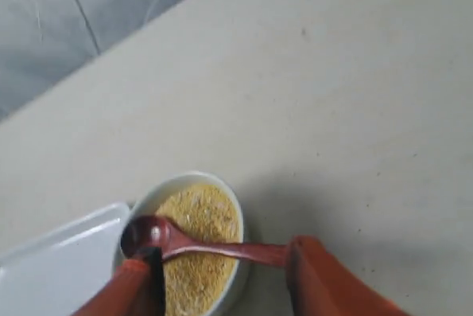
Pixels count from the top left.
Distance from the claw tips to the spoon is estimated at 20.5 centimetres.
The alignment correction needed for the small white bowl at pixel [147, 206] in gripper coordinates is 6.4 centimetres left and 7.6 centimetres down.
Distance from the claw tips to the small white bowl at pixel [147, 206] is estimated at 22.6 centimetres.
